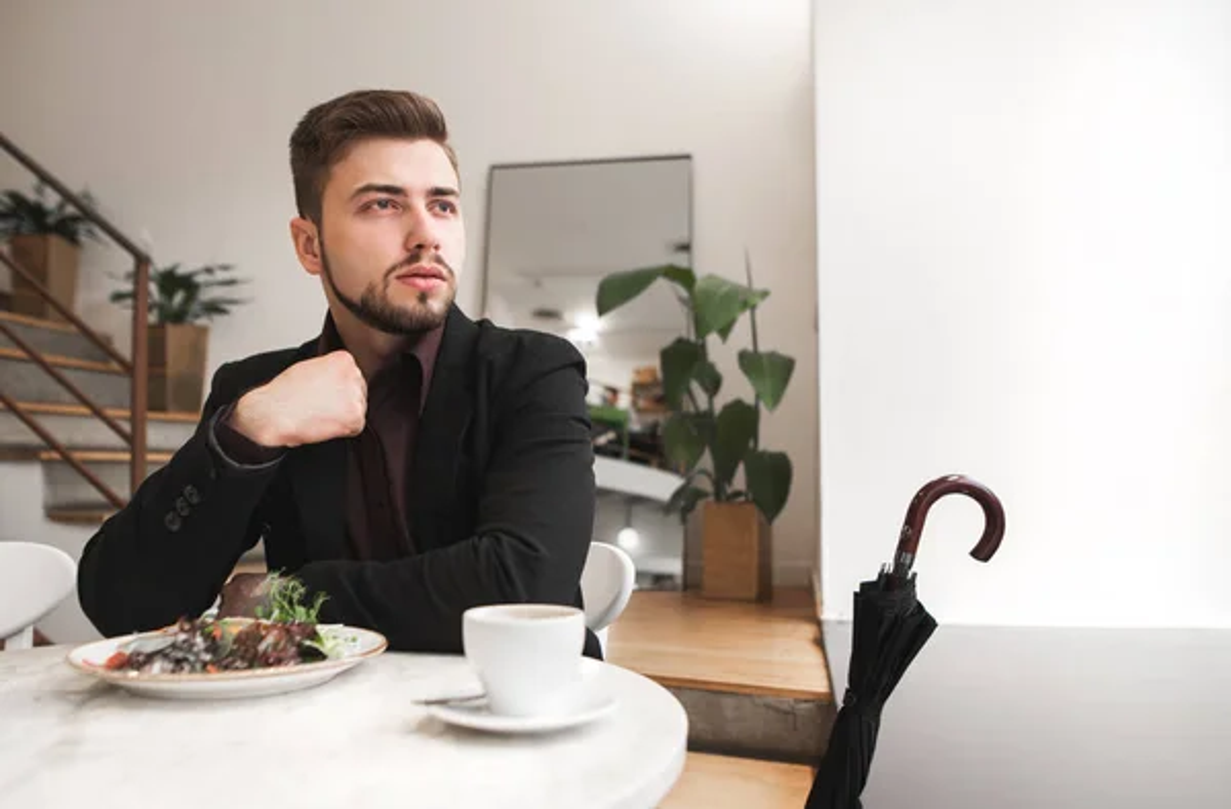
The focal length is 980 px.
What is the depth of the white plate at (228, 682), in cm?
72.8
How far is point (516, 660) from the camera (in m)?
0.65
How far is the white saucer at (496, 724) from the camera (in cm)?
63.9
